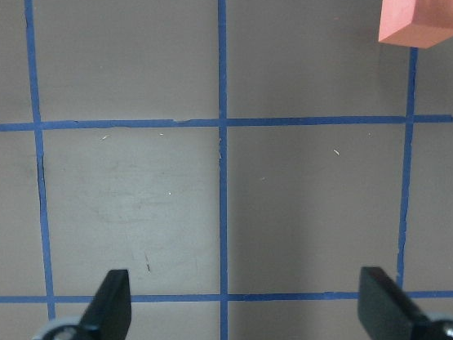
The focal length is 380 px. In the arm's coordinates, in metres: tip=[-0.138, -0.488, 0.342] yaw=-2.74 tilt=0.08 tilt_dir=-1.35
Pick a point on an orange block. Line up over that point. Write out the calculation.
Orange block: pixel (424, 16)
Spot straight below the gripper: (227, 179)
Gap right in the image ≈ 0.175 m
Gap up in the image ≈ 0.161 m
Image right, in the arm's axes = (cos(yaw), sin(yaw)) = (cos(-2.74), sin(-2.74)) = (-0.920, -0.391)
Image up, in the arm's axes = (-sin(yaw), cos(yaw)) = (0.391, -0.920)
Move = gap right × image right + gap up × image up = 0.175 × (-0.920, -0.391) + 0.161 × (0.391, -0.920) = (-0.098, -0.217) m
Target = tip + move = (-0.138, -0.488) + (-0.098, -0.217) = (-0.236, -0.705) m
Distance to move = √((-0.098)² + (-0.217)²) = 0.238 m
Lined up to begin with (within 0.02 m)? 0.238 ≥ 0.02, so no
